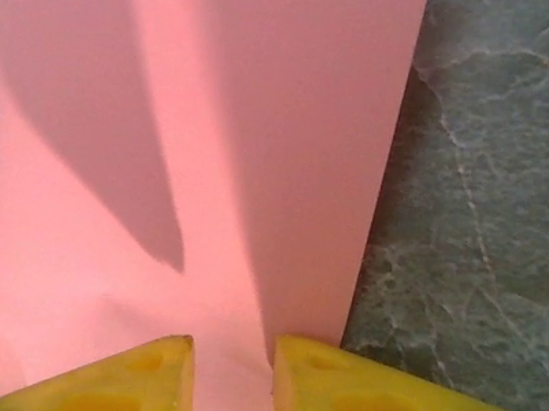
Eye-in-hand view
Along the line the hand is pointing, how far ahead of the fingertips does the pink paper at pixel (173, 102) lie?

approx. 2 centimetres

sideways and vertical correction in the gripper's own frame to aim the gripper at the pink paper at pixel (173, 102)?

left: 1 centimetre; up: 4 centimetres

